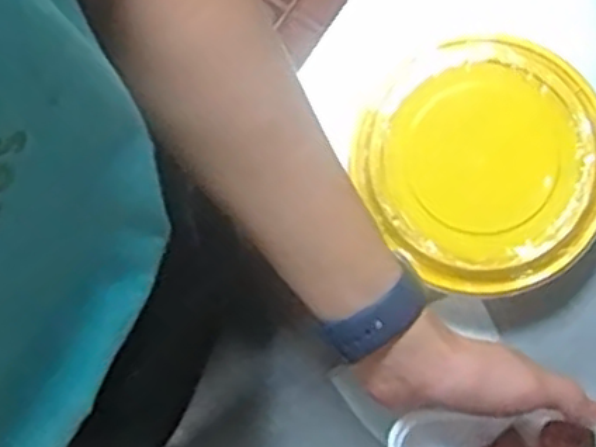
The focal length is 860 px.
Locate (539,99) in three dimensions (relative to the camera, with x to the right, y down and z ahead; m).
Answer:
(0.154, -0.079, 0.533)

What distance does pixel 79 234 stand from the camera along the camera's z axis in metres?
0.375

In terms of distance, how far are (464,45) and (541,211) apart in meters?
0.124

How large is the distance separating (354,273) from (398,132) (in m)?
0.148

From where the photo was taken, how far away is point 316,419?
1.991ft

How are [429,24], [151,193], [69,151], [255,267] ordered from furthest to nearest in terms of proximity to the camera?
[429,24] → [255,267] → [151,193] → [69,151]

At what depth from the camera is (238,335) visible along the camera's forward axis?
0.616 metres

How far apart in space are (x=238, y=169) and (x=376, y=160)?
162 mm

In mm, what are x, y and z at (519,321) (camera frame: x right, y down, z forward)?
(151, 67, 578)

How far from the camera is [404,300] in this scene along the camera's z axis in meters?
0.441

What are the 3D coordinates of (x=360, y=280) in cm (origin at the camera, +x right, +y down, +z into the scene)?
(3.2, 2.9, 43.7)

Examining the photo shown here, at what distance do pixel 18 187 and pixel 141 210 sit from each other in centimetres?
6.0

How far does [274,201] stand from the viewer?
420 millimetres

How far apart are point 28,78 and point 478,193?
0.980 feet

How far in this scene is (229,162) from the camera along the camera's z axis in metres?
0.408

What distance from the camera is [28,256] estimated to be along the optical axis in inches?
14.26

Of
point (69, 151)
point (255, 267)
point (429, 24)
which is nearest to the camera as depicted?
point (69, 151)

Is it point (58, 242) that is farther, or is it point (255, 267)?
point (255, 267)

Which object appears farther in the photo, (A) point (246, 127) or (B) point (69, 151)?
(A) point (246, 127)

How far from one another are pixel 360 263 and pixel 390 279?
0.018 m

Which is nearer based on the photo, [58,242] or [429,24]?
[58,242]

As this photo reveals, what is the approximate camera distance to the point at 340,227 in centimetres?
43.0

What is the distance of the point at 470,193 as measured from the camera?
0.530 m
